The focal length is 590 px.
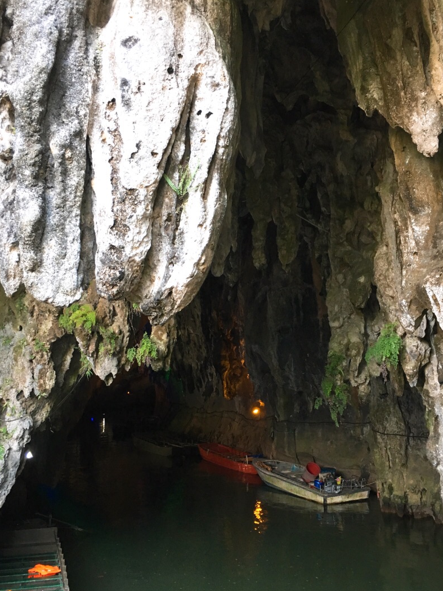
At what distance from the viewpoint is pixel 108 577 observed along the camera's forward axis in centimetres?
1179

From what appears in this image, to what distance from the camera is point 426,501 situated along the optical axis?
607 inches

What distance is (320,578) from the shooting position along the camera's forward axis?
11.7 metres

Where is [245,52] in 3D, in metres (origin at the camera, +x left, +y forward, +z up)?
(-0.37, 9.35, 3.80)

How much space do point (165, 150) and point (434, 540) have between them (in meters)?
12.0

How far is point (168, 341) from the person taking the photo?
12.2 metres

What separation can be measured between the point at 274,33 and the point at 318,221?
17.3ft

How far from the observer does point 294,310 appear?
1883 centimetres

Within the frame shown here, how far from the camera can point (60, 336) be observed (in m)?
10.9

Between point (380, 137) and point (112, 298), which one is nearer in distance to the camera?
point (112, 298)

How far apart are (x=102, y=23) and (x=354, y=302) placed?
29.5ft

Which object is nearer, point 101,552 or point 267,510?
point 101,552

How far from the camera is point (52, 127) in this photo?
6501 millimetres

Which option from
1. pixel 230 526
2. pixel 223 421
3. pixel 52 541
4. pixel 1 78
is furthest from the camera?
pixel 223 421

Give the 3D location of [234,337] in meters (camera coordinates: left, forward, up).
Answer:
(-0.54, 24.58, -1.75)

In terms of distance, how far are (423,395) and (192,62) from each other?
831 cm

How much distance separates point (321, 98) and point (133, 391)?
27672 mm

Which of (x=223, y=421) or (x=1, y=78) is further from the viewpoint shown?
(x=223, y=421)

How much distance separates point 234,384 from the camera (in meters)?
24.9

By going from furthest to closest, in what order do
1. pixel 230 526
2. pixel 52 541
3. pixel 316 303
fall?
1. pixel 316 303
2. pixel 230 526
3. pixel 52 541

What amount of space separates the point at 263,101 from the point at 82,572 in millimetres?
11034

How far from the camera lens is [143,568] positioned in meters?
12.4

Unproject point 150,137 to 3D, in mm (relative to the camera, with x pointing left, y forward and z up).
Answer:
(761, 6336, 1676)
